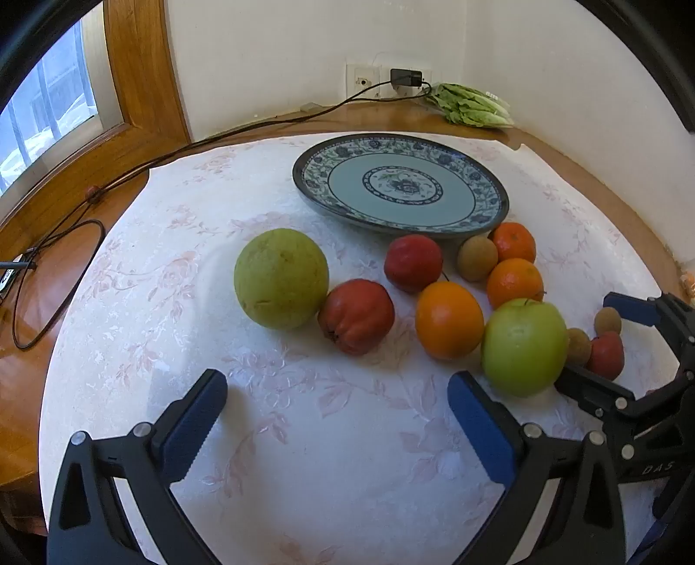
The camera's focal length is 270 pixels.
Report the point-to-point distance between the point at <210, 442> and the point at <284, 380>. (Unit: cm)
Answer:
approximately 4.5 centimetres
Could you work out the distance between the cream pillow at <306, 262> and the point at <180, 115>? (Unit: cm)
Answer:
No cream pillow in view, so I can't say.
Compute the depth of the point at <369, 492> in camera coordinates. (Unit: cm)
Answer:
approximately 8.3 centimetres
